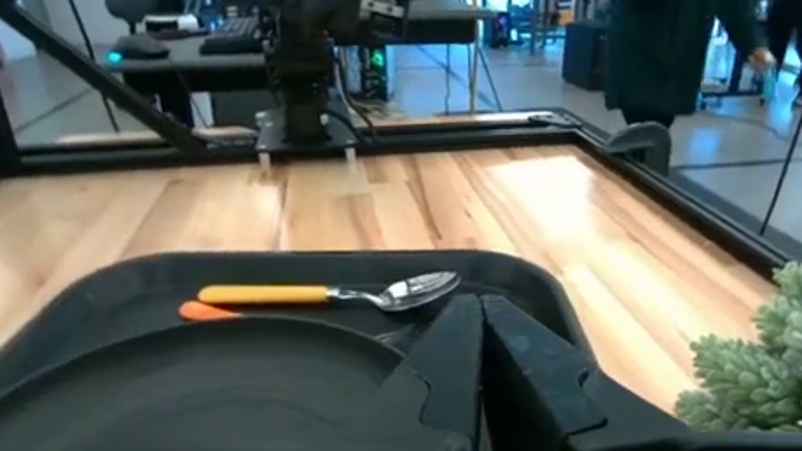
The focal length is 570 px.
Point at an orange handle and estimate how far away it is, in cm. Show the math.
Location: (219, 294)
Edge pixels: (198, 295), (327, 295)
Size in the image = 327 - 198 = 129 px
True size: about 9.6 cm
Distance = focal length * true size / size in the image = 570 * 9.6 / 129 = 42.4 cm
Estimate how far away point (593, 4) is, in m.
5.126
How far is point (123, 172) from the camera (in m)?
0.689
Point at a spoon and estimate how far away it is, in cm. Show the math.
Location: (425, 287)
Edge pixels: (212, 304), (451, 290)
Size in the image = sqrt((451 - 212)^2 + (304 - 290)^2) = 239 px
True size: about 17.4 cm
Distance = focal length * true size / size in the image = 570 * 17.4 / 239 = 41.5 cm
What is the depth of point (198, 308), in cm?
40.5
